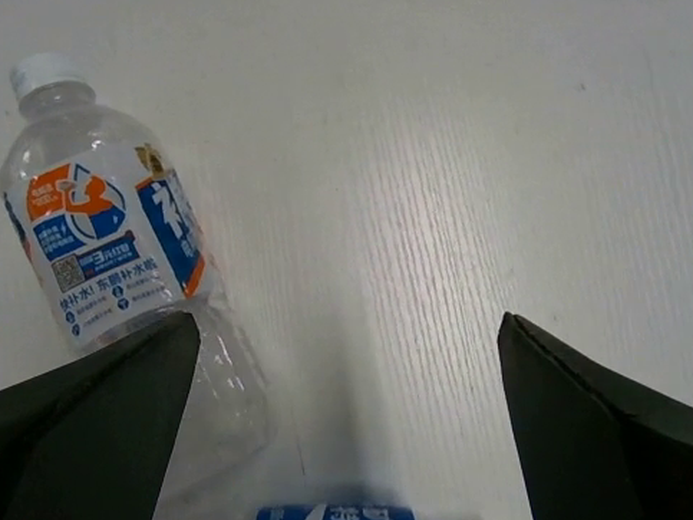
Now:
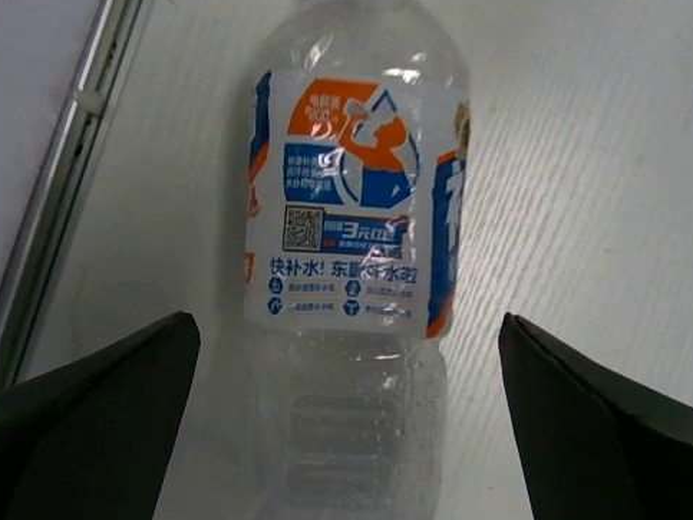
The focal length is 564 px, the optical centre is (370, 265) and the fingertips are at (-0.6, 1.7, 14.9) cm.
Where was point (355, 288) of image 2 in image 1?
[119, 290]
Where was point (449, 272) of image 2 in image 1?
[186, 251]
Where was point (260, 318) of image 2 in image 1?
[74, 343]
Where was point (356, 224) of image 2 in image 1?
[100, 252]
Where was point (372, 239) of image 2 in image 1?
[115, 255]
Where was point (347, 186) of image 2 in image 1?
[83, 232]
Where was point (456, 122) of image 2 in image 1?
[142, 160]
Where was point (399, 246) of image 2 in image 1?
[135, 250]
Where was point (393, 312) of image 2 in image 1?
[152, 292]
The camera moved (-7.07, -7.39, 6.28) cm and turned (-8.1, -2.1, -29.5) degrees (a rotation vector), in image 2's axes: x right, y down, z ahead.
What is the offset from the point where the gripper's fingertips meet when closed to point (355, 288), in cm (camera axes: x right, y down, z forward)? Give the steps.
Same point in image 1: (119, 290)
Lens distortion: small
Corrected for the turn = (119, 290) rotated by (8.1, 2.1, 29.5) degrees = (178, 91)
Parallax in y = 91 - 288 = -197 px
Pixels from centre = 91 - 265 = -174 px
Depth = (focal length · move down - pixels from centre · move ahead) / parallax = (564 · (-7.39) - (-174) · 6.28) / (-197) = (-4167.96 - (-1092.72)) / (-197) = -3075.24 / (-197) = 15.6 cm
Right of the camera = (x - centre x) · depth / focal length = (355 - 370) · 15.6 / 564 = -0.4 cm
Down from the camera = (y - centre y) · depth / focal length = (288 - 265) · 15.6 / 564 = 0.6 cm
Offset = (right, down, depth) - fingertips = (-0.4, 0.6, 15.6) - (-0.6, 1.7, 14.9) = (0.2, -1.1, 0.7) cm
If I closed now, would that point be between the fingertips? maybe
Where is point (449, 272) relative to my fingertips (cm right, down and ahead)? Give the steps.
Same point in image 1: (186, 251)
Lens distortion: small
Corrected for the turn = (186, 251) rotated by (8.1, 2.1, 29.5) degrees = (255, 89)
Parallax in x = 255 - 449 = -194 px
Pixels from centre = 255 - 370 = -115 px
Depth = (focal length · move right - pixels from centre · move ahead) / parallax = (564 · (-7.07) - (-115) · 6.28) / (-194) = (-3987.48 - (-722.2)) / (-194) = -3265.28 / (-194) = 16.8 cm
Right of the camera = (x - centre x) · depth / focal length = (449 - 370) · 16.8 / 564 = 2.4 cm
Down from the camera = (y - centre y) · depth / focal length = (272 - 265) · 16.8 / 564 = 0.2 cm
Offset = (right, down, depth) - fingertips = (2.4, 0.2, 16.8) - (-0.6, 1.7, 14.9) = (3.0, -1.5, 1.9) cm
If I closed now, would that point be between the fingertips? no
